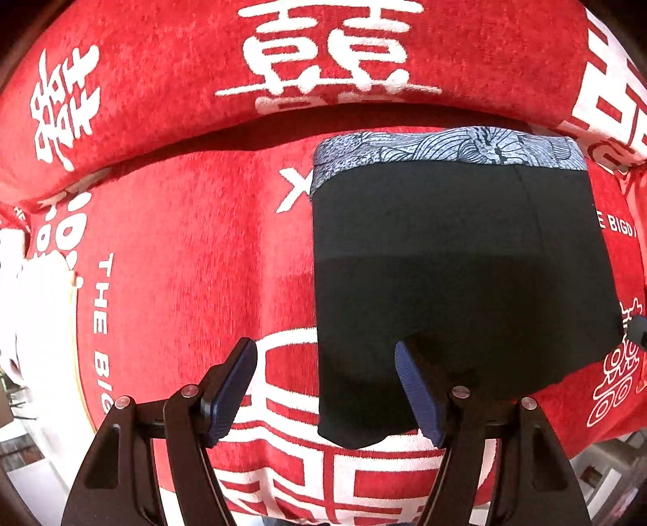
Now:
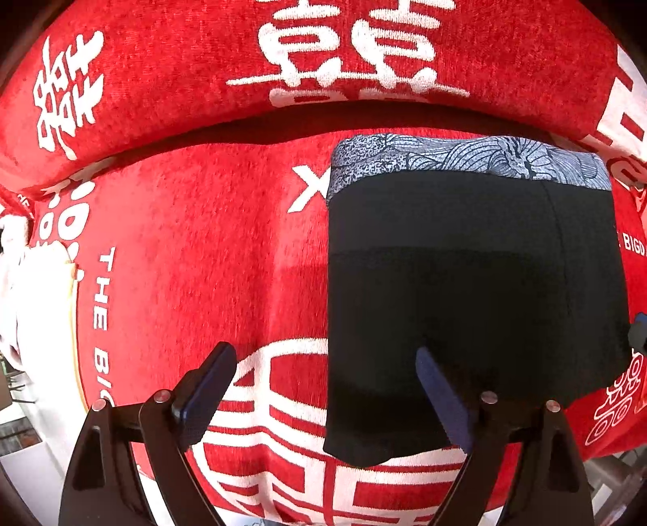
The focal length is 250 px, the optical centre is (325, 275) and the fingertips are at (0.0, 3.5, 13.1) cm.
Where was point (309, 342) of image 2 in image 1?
[301, 333]
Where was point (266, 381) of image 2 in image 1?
[262, 374]
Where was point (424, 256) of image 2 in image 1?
[402, 244]
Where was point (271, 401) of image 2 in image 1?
[268, 394]
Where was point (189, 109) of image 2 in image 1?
[181, 119]
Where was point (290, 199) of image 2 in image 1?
[278, 200]
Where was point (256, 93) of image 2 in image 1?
[242, 102]
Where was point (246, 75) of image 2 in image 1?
[233, 86]
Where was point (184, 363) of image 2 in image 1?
[182, 362]
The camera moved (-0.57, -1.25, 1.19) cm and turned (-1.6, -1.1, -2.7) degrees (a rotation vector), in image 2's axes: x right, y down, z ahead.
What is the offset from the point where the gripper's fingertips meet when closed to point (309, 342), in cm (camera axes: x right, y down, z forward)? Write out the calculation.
In image 1: (301, 333)
Lens distortion: too large to triangulate
Depth ≈ 20.1 cm
Right of the camera ≈ -1.3 cm
Down from the camera ≈ 5.6 cm
Offset = (right, down, depth) - fingertips = (-1.3, 5.6, 20.1) - (0.0, 3.5, 13.1) = (-1.3, 2.1, 7.0) cm
If I closed now, would that point be between the fingertips? no
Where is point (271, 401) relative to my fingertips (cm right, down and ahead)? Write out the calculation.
In image 1: (268, 394)
Lens distortion: too large to triangulate
Depth ≈ 21.0 cm
Right of the camera ≈ -5.1 cm
Down from the camera ≈ 11.9 cm
Offset = (right, down, depth) - fingertips = (-5.1, 11.9, 21.0) - (0.0, 3.5, 13.1) = (-5.1, 8.4, 7.9) cm
If I closed now, would that point be between the fingertips? no
